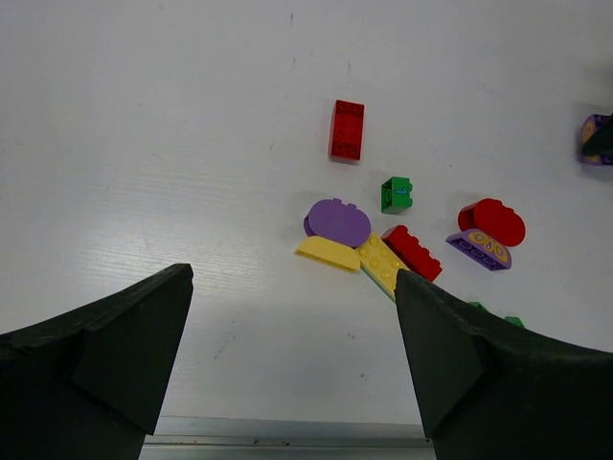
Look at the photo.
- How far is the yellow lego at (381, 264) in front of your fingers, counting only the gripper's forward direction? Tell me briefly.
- Looks like 13.5 cm.
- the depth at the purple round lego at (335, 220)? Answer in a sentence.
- I'd say 36.5 cm.
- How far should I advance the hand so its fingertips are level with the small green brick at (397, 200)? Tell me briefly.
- 18.6 cm forward.
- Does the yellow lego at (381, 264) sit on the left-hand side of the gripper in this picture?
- No
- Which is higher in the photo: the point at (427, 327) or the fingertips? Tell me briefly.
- In the photo, the fingertips appear higher than the point at (427, 327).
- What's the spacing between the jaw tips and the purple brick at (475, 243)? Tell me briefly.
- About 29.7 cm.
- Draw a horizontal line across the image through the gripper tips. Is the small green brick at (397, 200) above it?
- Yes.
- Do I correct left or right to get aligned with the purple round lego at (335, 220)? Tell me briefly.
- Right, that's it.
